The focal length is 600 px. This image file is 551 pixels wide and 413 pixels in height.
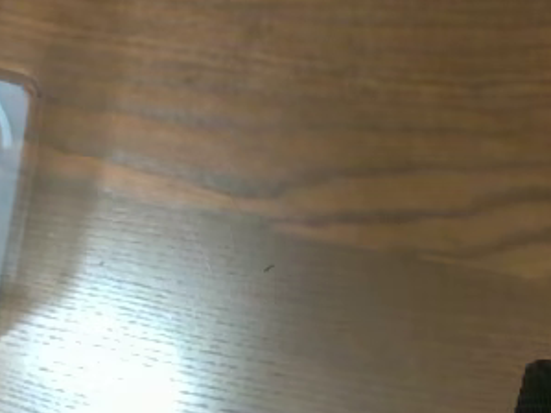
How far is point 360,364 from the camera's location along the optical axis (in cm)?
33.1

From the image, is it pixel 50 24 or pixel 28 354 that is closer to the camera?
pixel 50 24

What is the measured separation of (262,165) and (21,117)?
13.8cm

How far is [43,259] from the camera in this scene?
335 millimetres

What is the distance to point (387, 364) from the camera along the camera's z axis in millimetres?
330

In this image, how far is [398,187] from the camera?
1.034 feet

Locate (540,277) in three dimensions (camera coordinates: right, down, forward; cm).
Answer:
(13.4, 3.6, 31.7)

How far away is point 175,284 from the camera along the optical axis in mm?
332

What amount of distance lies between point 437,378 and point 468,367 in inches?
0.68

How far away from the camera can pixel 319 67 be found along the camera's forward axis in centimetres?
30.8

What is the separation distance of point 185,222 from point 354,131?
10.3 cm

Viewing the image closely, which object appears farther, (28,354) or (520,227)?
(28,354)

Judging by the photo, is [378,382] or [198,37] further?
[378,382]

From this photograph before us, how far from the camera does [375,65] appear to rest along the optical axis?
307 mm

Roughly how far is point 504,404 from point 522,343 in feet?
0.114

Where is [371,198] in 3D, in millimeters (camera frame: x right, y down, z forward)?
(49, -5, 317)

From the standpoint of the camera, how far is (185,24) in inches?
12.18

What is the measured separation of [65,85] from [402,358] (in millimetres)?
235

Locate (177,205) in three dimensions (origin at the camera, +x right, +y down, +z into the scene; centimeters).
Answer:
(-5.4, -0.1, 32.5)

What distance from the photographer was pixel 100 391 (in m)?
0.345

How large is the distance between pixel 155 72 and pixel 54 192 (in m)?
0.089
